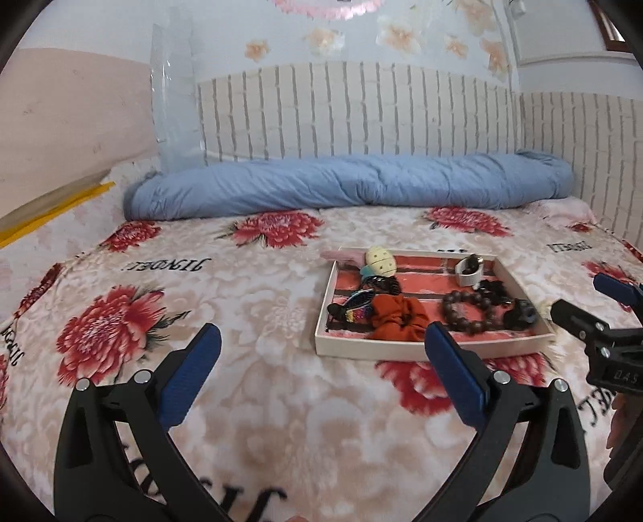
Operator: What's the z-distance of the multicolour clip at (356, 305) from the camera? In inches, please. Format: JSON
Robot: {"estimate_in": 12.7}
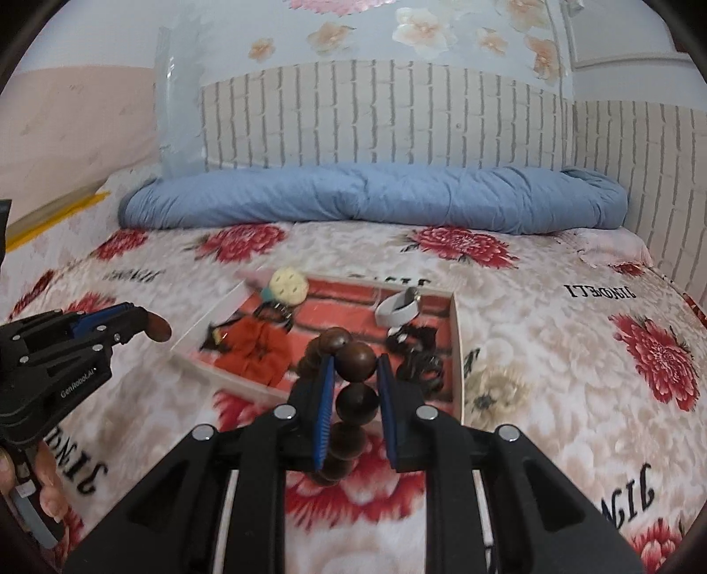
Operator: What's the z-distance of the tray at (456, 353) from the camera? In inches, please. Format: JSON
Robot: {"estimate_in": 11.7}
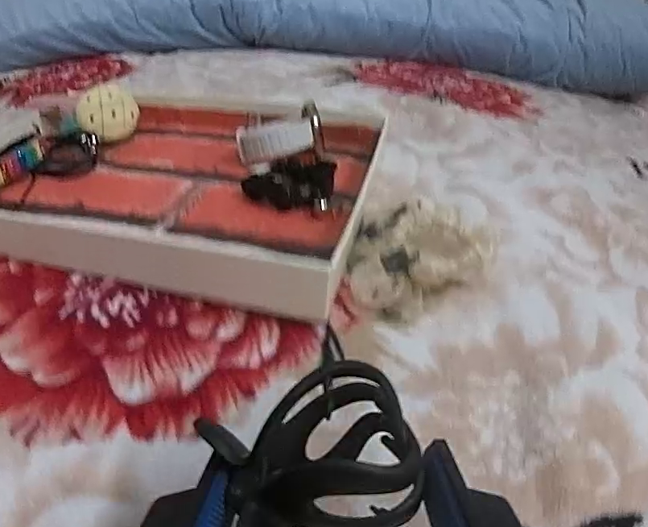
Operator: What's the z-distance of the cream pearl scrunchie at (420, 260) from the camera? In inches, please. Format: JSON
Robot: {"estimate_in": 10.7}
